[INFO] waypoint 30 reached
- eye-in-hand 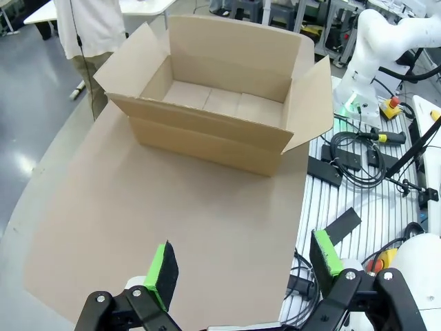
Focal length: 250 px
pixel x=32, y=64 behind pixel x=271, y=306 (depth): 1.78 m
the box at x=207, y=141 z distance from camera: 0.52 m
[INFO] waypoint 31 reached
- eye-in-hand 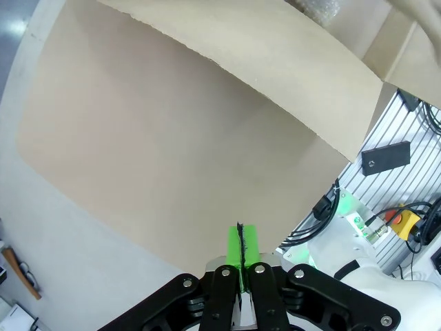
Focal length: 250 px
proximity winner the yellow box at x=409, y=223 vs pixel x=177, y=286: pixel x=177, y=286
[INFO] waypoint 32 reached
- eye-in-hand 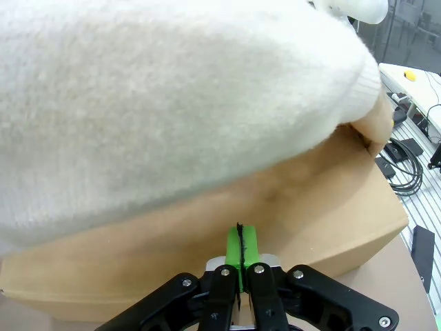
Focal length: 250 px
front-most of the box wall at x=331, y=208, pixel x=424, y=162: the box wall at x=331, y=208
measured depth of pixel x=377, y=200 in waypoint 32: 0.19 m
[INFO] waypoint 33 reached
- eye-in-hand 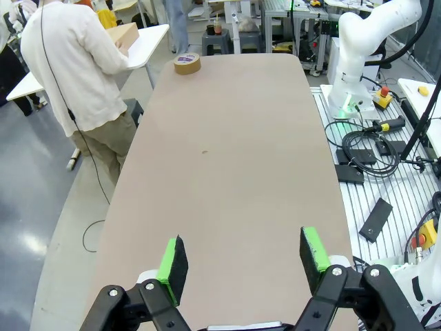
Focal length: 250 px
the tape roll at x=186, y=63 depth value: 0.95 m
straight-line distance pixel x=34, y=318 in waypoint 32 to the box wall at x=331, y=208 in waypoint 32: 0.34 m
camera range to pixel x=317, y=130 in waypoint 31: 0.23 m
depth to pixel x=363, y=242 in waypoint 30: 0.65 m
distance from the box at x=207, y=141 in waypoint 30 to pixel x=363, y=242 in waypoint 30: 0.56 m
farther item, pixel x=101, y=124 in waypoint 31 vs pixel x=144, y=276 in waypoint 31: pixel x=144, y=276 in waypoint 31
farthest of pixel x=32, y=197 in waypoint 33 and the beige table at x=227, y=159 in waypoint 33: pixel x=32, y=197 in waypoint 33
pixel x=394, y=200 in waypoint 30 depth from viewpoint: 0.72 m
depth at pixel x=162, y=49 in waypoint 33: 3.25 m
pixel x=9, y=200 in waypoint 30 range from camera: 1.41 m
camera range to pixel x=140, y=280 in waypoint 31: 1.59 m
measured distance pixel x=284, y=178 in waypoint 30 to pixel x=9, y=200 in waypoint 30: 1.94 m
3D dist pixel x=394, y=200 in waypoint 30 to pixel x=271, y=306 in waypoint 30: 0.60 m
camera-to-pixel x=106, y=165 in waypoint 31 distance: 0.43 m
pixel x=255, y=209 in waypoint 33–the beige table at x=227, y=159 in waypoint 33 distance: 0.17 m
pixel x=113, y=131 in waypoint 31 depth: 0.40 m
